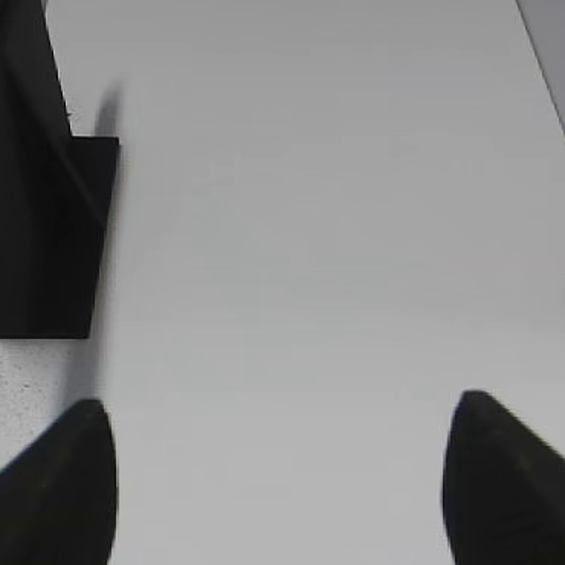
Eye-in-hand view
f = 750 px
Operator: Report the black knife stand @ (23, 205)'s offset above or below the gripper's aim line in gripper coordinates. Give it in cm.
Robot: 4.0cm down
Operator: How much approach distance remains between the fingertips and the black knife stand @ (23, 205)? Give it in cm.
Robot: about 26.8cm
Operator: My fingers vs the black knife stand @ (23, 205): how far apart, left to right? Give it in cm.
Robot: 12.7cm left
